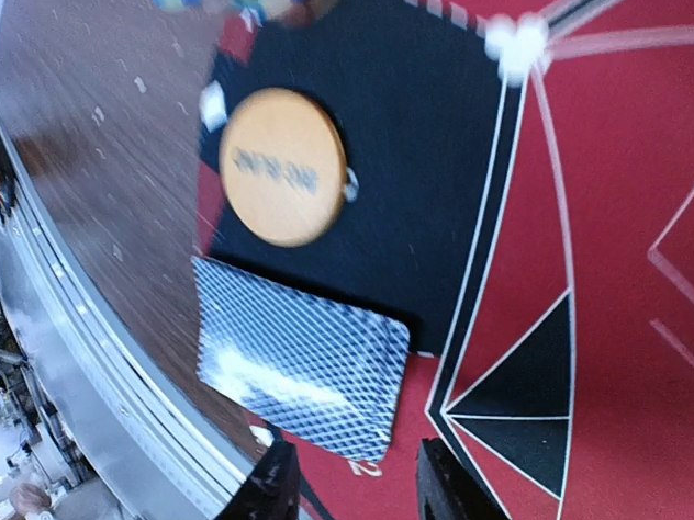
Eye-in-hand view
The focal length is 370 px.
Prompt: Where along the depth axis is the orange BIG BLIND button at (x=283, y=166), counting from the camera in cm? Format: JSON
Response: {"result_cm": 11.3}

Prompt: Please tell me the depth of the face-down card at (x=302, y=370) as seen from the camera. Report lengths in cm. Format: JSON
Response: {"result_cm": 12.7}

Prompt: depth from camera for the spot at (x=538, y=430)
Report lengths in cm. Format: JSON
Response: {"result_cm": 9.9}

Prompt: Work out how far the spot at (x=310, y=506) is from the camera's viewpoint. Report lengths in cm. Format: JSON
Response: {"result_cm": 17.0}

